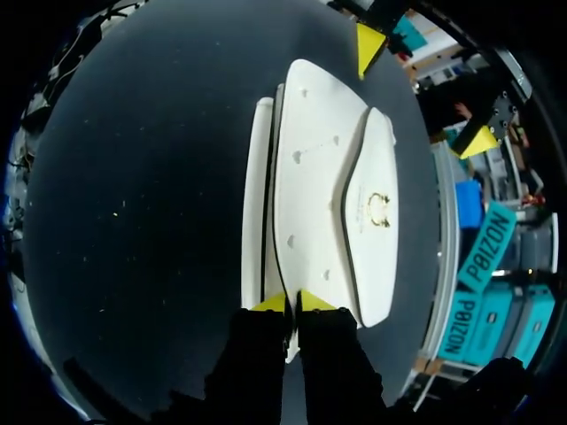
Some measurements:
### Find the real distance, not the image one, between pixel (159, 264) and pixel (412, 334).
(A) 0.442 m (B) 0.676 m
A

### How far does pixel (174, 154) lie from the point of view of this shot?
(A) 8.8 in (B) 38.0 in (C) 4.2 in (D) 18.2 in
C

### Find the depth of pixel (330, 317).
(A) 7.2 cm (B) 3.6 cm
A

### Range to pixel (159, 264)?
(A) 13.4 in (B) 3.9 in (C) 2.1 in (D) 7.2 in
B

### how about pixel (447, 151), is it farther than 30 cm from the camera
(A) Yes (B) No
A

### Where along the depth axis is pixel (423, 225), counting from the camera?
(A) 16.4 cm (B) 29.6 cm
B

